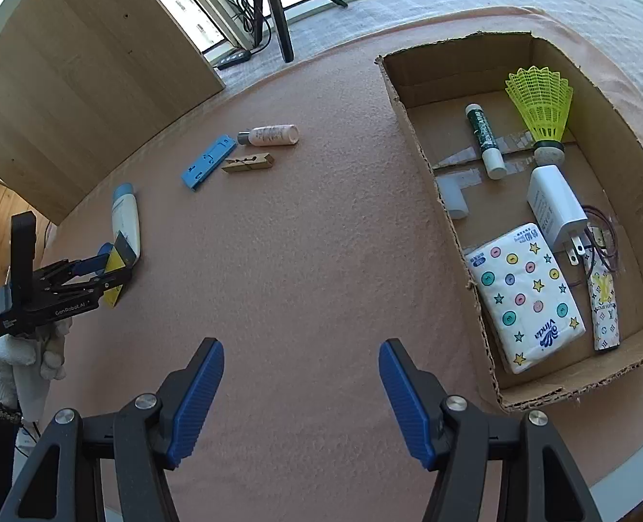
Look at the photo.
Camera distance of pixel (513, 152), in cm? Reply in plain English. The estimated depth of pixel (513, 152) from the camera is 19.5 centimetres.
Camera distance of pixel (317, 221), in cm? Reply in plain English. The estimated depth of pixel (317, 221) from the camera is 24.4 centimetres.
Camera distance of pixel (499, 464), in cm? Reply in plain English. The estimated depth of pixel (499, 464) from the camera is 13.3 centimetres.
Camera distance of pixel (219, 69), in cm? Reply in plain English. The estimated depth of pixel (219, 69) from the camera is 43.5 centimetres.
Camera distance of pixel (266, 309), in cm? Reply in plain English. The estimated depth of pixel (266, 309) from the camera is 23.2 centimetres.
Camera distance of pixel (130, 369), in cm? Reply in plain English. The estimated depth of pixel (130, 369) from the camera is 26.6 centimetres.
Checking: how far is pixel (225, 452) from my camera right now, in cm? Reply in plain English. From the viewpoint of this photo, pixel (225, 452) is 19.8 centimetres away.
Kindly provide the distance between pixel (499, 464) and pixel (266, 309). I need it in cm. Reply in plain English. A straight line from pixel (499, 464) to pixel (266, 309) would be 21.1 centimetres long.
